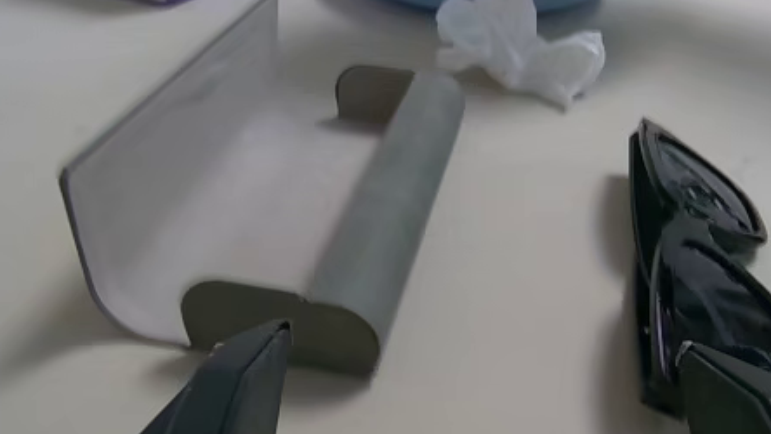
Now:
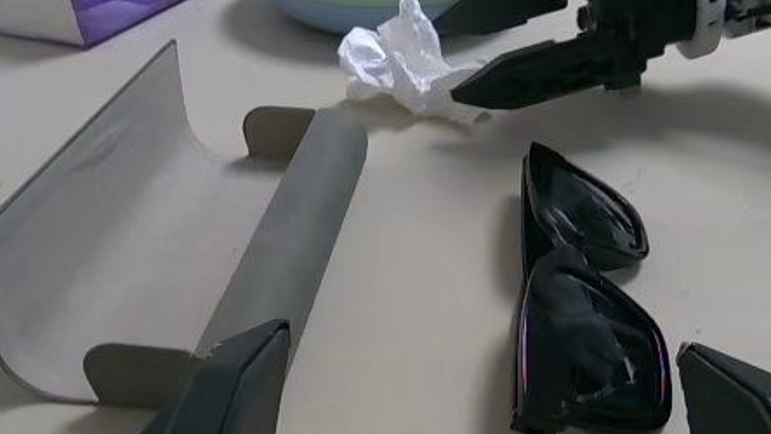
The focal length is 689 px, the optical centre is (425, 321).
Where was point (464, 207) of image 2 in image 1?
[565, 181]
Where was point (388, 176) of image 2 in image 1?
[483, 145]
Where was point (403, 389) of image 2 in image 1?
[513, 356]
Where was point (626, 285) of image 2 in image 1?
[748, 268]
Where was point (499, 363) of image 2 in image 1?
[614, 338]
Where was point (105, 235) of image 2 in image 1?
[197, 178]
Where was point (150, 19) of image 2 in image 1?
out of view
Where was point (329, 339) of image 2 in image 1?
[430, 300]
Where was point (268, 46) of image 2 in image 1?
[352, 15]
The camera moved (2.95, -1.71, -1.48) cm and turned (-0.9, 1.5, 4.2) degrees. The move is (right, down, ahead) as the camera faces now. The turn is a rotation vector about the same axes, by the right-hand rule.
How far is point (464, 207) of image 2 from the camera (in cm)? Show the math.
In image 1: (565, 181)
Lens distortion: small
With the camera's turn undone = (565, 181) rotated by (0.9, -1.5, -4.2) degrees = (536, 161)
Disparity in x = 536 - 464 = 72 px
Pixels from centre = 536 - 425 = 111 px
Depth = (focal length * move right - pixels from centre * move ahead) / disparity = (689 * 2.95 - 111 * (-1.48)) / 72 = (2032.55 - (-164.28)) / 72 = 2196.83 / 72 = 30.5 cm
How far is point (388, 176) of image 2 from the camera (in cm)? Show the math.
In image 1: (483, 145)
Lens distortion: small
With the camera's turn undone = (483, 145) rotated by (0.9, -1.5, -4.2) degrees = (452, 131)
Disparity in x = 452 - 388 = 64 px
Pixels from centre = 452 - 425 = 27 px
Depth = (focal length * move right - pixels from centre * move ahead) / disparity = (689 * 2.95 - 27 * (-1.48)) / 64 = (2032.55 - (-39.96)) / 64 = 2072.51 / 64 = 32.4 cm
